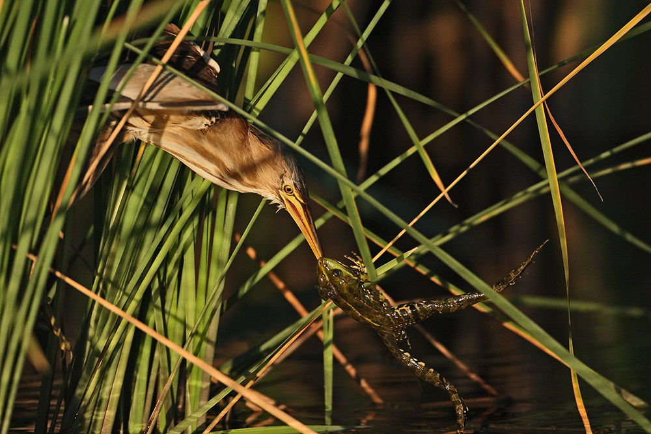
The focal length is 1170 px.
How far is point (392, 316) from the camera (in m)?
0.752
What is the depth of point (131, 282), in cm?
74.0
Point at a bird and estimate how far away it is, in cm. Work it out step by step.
Position in the image: (199, 133)
Edge pixels: (94, 67), (322, 252)
Size in the image = sqrt((322 - 94)^2 + (252 - 67)^2) = 294 px
Actual size ≈ 20.5 cm
Depth = focal length * actual size / size in the image = 1170 * 20.5 / 294 = 81.6 cm
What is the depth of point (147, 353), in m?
0.786
